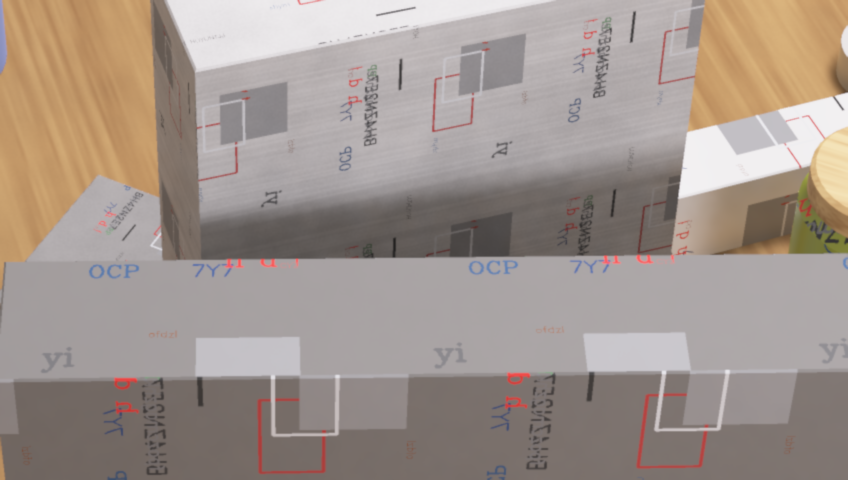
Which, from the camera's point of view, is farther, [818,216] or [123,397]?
[818,216]

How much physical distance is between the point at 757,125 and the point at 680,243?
0.217ft

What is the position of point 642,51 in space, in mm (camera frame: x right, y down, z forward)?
(80, -69, 1024)

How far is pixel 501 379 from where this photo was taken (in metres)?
0.944

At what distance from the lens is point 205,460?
3.169 ft

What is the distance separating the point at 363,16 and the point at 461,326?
115mm

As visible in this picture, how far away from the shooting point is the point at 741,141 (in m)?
1.272

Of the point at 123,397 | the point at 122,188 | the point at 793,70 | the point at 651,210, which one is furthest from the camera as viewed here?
the point at 793,70

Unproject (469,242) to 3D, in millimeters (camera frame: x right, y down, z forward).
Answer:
(17, 1, 1064)

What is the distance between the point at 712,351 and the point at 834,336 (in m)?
0.043

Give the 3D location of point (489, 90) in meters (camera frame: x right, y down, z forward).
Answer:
(0.024, -0.054, 1.012)

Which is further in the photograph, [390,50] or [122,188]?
[122,188]

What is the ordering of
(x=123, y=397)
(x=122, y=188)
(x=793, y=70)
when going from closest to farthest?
(x=123, y=397)
(x=122, y=188)
(x=793, y=70)

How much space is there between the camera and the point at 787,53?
1.383 meters

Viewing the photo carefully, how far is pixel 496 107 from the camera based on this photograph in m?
1.019

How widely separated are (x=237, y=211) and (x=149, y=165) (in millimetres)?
307

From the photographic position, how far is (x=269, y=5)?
98.4 cm

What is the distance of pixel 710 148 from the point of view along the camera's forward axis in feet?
4.159

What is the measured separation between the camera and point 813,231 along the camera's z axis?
1119 millimetres

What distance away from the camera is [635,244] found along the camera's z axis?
3.600 ft

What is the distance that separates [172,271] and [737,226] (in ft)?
1.246

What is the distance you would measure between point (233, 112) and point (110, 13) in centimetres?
42.5
